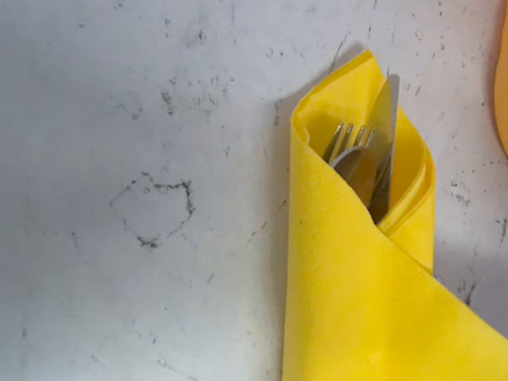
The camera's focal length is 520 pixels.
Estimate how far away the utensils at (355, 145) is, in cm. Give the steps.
Real size ≈ 2.3 cm
Endpoints: (329, 143), (394, 149)
Size in pixels = √((394 - 329)² + (149 - 143)²) = 65 px
Distance = focal length · real size / size in pixels = 520 · 2.3 / 65 = 18.4 cm
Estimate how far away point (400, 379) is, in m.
0.166
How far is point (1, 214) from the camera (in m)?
0.135
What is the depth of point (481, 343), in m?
0.160
